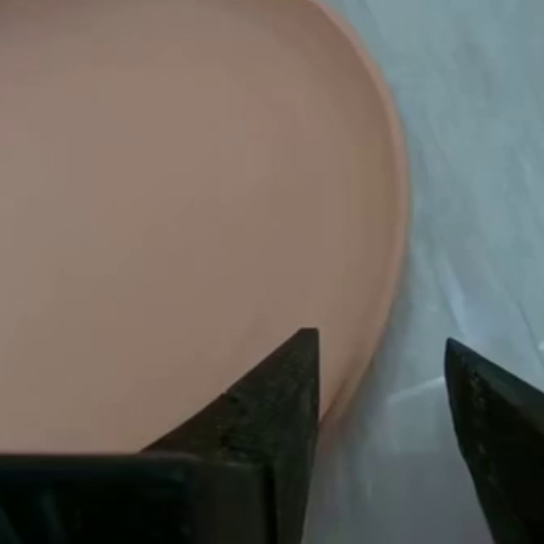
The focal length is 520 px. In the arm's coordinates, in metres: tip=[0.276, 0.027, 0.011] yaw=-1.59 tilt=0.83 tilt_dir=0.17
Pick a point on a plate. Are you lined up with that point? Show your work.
Plate: pixel (98, 207)
Spot straight below the gripper: (386, 372)
Gap right in the image: about -0.089 m
Gap up in the image: about 0.055 m
Image right, in the arm's axes = (cos(yaw), sin(yaw)) = (cos(-1.59), sin(-1.59)) = (-0.019, -1.000)
Image up, in the arm's axes = (-sin(yaw), cos(yaw)) = (1.000, -0.019)
Move = gap right * image right + gap up * image up = -0.089 * (-0.019, -1.000) + 0.055 * (1.000, -0.019) = (0.057, 0.088) m
Target = tip + move = (0.276, 0.027) + (0.057, 0.088) = (0.333, 0.115) m
Length of the move = sqrt(0.057^2 + 0.088^2) = 0.105 m
Lined up (within 0.02 m)? 0.105 >= 0.02, so no
